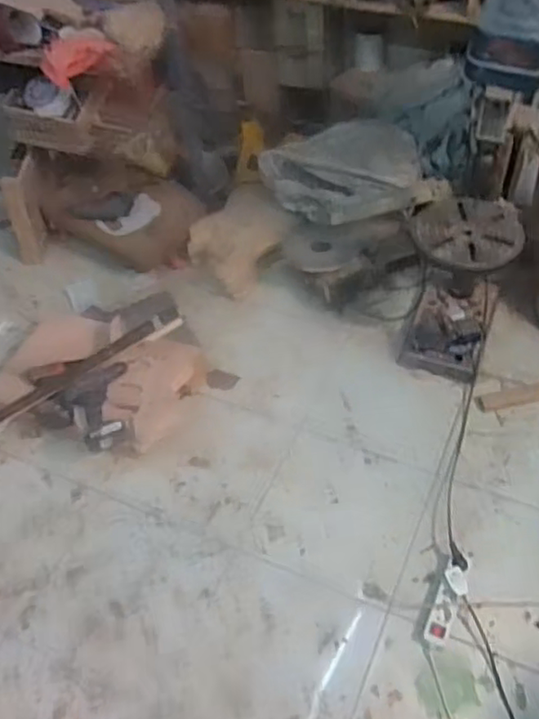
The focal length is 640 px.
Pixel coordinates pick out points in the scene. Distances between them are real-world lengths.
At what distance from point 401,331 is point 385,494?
54.9 centimetres

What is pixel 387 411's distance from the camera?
5.858 ft

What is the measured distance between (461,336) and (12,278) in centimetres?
150.7

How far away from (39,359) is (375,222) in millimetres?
1123

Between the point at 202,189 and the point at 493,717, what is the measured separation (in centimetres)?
182.2

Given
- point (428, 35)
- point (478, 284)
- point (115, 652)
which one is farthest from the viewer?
point (428, 35)

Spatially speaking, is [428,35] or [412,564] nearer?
[412,564]

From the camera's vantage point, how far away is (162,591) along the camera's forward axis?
1.523 m

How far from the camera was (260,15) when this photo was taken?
2245 millimetres

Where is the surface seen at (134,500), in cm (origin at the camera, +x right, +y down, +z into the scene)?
(-35.0, 37.7, 168.2)

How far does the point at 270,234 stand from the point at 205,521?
3.196 feet

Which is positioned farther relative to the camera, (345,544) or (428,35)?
(428,35)

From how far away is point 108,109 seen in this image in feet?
6.684

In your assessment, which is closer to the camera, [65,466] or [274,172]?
[65,466]

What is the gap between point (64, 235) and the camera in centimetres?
233.8

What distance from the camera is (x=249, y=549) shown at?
1574mm

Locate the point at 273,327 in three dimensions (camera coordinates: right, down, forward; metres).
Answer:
(0.021, -0.094, 2.010)

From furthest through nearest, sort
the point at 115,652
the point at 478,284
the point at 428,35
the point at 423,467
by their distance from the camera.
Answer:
the point at 428,35
the point at 478,284
the point at 423,467
the point at 115,652

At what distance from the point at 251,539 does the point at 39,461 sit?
653 mm

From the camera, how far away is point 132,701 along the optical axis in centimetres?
138.0

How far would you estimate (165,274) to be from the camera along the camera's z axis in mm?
2218

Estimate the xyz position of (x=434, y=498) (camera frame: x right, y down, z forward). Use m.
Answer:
(0.425, 0.361, 1.598)

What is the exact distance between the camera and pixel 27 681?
1.423 m
